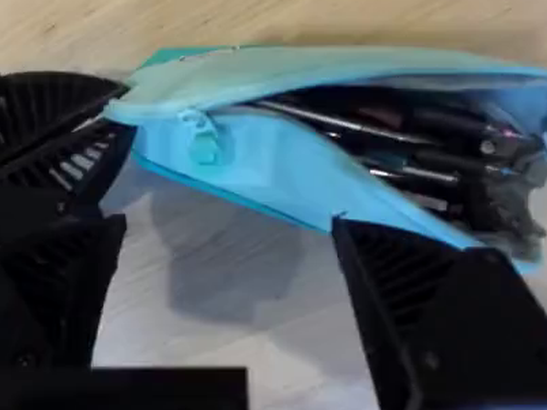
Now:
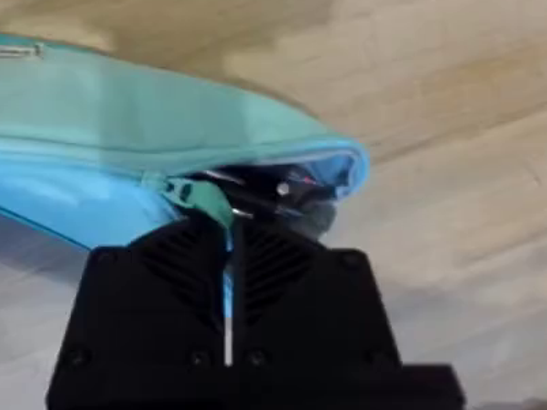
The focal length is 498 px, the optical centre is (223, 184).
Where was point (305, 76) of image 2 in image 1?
[499, 31]
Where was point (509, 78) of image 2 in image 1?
out of view
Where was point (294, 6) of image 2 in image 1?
out of view
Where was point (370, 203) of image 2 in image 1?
out of view
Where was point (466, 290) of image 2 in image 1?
out of view
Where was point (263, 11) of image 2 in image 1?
out of view
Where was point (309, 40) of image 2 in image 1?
out of view
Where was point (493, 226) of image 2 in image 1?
out of view
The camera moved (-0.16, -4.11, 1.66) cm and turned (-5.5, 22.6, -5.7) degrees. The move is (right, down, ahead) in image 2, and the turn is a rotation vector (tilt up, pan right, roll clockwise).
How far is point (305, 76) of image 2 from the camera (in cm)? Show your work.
In image 1: (499, 31)
Lens distortion: small
Corrected for the turn = (499, 31) rotated by (5.5, -22.6, 5.7) degrees = (297, 16)
Parallax in y = 16 − 76 = -60 px
Pixels from centre = 16 − 184 = -168 px
Depth = (focal length × move down − pixels from centre × move ahead) / parallax = (498 × (-4.11) − (-168) × 1.66) / (-60) = (-2046.78 − (-278.88)) / (-60) = -1767.9 / (-60) = 29.5 cm
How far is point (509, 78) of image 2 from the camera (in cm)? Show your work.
In image 1: out of view, so can't triangulate
Depth ≈ 32.4 cm
